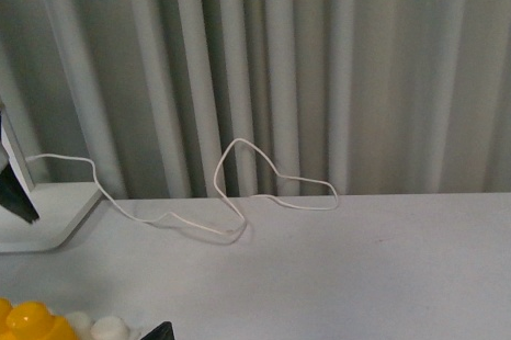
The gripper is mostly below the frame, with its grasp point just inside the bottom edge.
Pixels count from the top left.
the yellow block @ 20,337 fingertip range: 0.29 m
